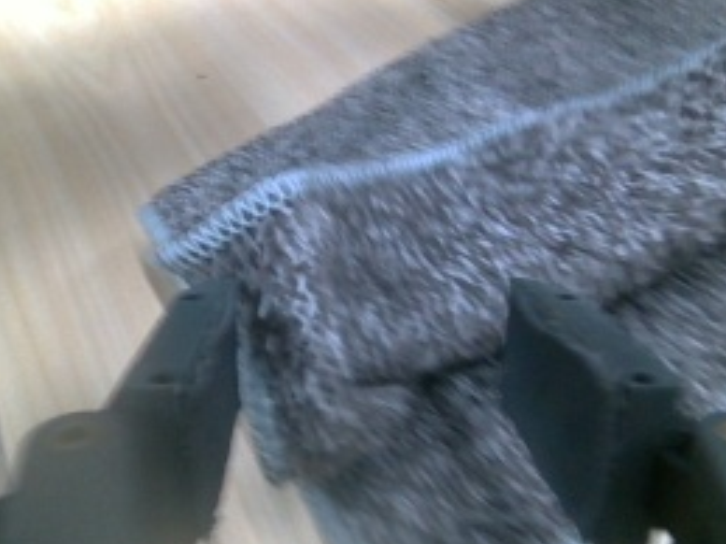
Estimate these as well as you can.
Behind the point at (29, 107), at a greater camera distance, sits the point at (37, 29), by 4 cm.
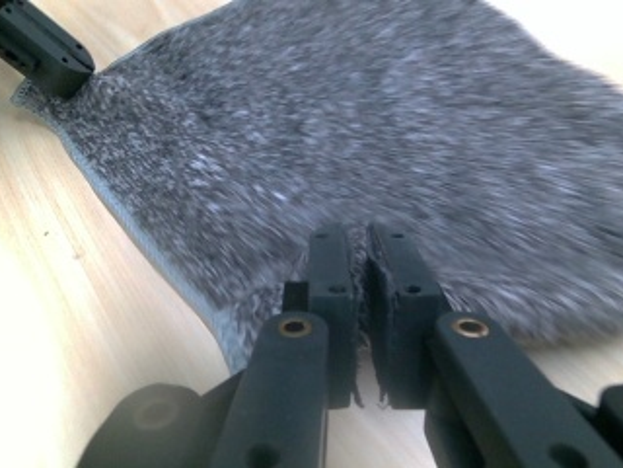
Behind the point at (37, 408), at a greater camera distance, sits the point at (2, 110), by 7 cm.
